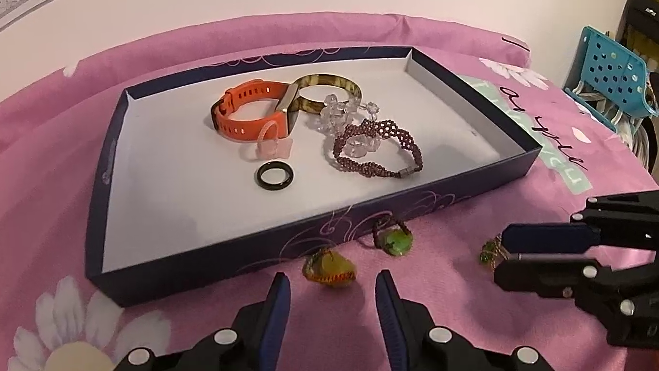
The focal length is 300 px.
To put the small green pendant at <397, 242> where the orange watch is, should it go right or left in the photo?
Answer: Left
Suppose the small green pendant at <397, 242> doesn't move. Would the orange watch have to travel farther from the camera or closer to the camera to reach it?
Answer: Closer
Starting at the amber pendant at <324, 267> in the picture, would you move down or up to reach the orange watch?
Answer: Up
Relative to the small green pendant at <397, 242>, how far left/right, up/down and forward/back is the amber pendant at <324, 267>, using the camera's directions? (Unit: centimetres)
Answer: 3.7 cm left; 0.9 cm down; 1.7 cm back
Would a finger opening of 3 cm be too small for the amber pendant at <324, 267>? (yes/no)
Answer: No
